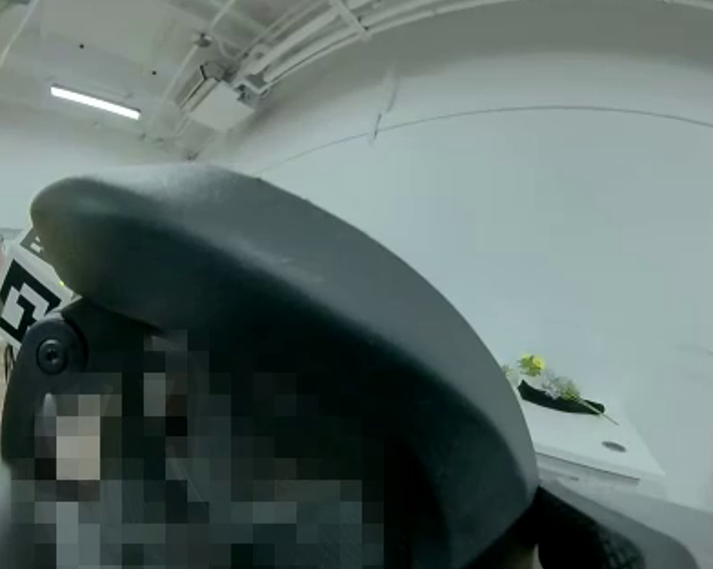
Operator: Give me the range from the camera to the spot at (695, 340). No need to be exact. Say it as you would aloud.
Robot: five hundred fifty millimetres
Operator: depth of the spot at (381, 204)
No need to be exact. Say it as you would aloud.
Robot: one thousand eight hundred nine millimetres
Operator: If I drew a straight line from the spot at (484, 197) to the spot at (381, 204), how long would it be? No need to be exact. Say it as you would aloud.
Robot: six hundred eighty-three millimetres
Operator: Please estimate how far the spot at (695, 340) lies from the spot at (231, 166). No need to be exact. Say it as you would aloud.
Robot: four thousand eight hundred seventeen millimetres
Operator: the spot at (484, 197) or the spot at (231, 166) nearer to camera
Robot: the spot at (484, 197)
